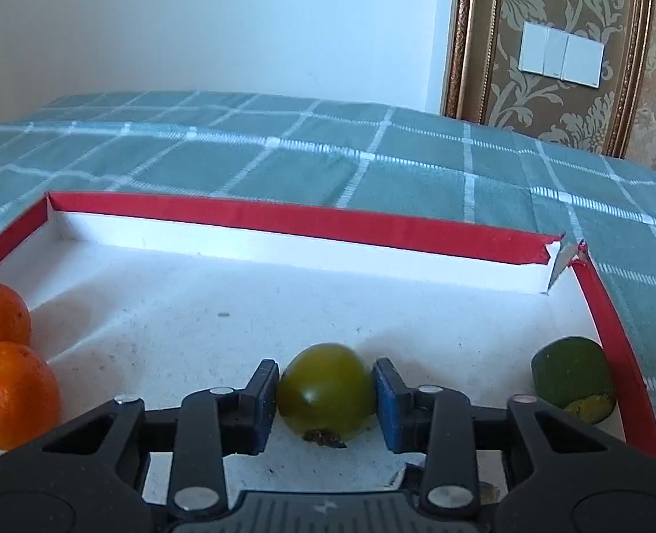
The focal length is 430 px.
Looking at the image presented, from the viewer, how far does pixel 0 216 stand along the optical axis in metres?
0.275

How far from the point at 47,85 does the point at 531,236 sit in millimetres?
942

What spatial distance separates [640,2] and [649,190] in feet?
1.626

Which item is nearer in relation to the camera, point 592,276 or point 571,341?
point 571,341

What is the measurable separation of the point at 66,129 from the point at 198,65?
36.0cm

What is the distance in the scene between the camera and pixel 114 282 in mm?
215

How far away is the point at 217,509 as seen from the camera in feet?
0.176

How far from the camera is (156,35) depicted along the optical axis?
2.240ft

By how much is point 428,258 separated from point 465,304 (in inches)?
1.21

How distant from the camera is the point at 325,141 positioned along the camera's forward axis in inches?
15.72

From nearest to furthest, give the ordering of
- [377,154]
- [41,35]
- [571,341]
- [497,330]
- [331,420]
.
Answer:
1. [331,420]
2. [571,341]
3. [497,330]
4. [377,154]
5. [41,35]

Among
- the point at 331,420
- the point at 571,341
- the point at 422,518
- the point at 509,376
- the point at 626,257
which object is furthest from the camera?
the point at 626,257

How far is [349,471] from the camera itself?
141 mm

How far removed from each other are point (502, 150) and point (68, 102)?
2.052 ft

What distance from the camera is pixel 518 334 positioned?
0.642 ft

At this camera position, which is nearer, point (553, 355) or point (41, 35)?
point (553, 355)

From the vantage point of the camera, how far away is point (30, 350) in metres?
0.136

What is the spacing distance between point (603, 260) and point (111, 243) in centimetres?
32.7

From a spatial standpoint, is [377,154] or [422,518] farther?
[377,154]

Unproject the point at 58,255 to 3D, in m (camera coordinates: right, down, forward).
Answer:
(-0.169, -0.007, 0.234)

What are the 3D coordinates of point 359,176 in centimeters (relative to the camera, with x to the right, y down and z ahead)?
(2.5, -7.2, 34.2)

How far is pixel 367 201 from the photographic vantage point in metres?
0.310

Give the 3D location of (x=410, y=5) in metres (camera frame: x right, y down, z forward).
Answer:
(0.147, -0.463, 0.659)
